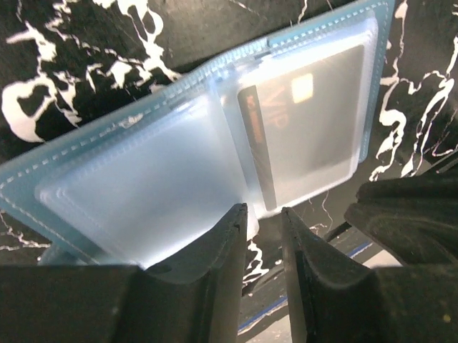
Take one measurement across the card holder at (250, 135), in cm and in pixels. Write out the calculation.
Real span ≈ 15.9 cm
Opposite edges: (51, 239), (381, 72)
Apparent span = sqrt((381 - 51)^2 + (239 - 72)^2) = 370 px
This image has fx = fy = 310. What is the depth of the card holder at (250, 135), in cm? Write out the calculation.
Distance from the camera = focal length * real span / apparent span = 310 * 15.9 / 370 = 13.3 cm
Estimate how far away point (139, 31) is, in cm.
9.1
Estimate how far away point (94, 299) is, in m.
0.03
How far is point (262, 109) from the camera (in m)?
0.12
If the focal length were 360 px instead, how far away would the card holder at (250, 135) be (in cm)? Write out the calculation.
Distance from the camera = focal length * real span / apparent span = 360 * 15.9 / 370 = 15.5 cm
